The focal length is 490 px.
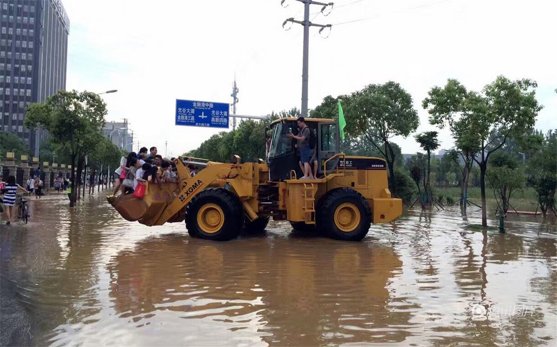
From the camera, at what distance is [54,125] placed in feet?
80.4

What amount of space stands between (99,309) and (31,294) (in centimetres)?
133

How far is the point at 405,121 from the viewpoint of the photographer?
2681 centimetres

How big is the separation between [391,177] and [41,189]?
22.7 m

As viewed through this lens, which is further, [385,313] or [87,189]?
[87,189]

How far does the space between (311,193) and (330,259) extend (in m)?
2.68

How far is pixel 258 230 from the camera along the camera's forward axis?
14.2 meters

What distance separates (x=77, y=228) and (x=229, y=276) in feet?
26.6

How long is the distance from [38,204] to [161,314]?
21639 mm

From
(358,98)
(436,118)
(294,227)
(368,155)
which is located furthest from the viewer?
(368,155)

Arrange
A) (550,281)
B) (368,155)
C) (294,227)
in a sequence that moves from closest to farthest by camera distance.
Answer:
(550,281), (294,227), (368,155)

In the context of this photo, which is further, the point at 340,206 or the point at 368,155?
the point at 368,155

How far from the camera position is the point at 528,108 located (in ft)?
50.2

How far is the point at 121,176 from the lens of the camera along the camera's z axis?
40.9 feet

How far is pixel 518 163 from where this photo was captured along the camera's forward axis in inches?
1244

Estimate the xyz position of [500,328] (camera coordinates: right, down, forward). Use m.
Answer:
(2.44, 1.70, 5.39)

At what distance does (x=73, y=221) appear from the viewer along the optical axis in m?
16.1

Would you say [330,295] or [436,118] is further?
[436,118]

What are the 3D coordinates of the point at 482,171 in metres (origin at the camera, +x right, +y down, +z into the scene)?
(6.98, -0.06, 16.81)

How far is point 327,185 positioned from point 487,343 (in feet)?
26.3

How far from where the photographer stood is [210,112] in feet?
76.7

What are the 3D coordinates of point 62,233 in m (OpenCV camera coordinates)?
(-5.65, 1.57, 12.86)

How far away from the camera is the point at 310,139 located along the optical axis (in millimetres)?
12438
